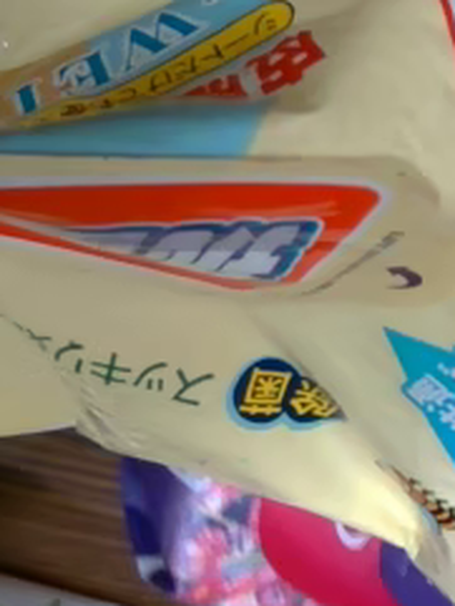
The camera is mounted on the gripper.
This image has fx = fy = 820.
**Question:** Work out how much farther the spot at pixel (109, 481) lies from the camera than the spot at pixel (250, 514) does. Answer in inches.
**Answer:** about 2.5 inches

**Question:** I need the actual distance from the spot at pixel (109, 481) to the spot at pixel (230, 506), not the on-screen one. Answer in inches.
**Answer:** about 3.1 inches

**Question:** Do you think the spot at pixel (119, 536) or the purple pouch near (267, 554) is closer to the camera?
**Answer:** the purple pouch near (267, 554)

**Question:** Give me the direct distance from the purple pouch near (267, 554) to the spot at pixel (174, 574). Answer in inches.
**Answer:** about 1.0 inches

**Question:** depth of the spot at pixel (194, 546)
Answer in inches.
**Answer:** about 9.0 inches

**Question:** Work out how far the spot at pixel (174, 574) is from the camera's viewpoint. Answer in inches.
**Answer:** about 9.1 inches

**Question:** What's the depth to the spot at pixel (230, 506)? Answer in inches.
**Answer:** about 9.0 inches

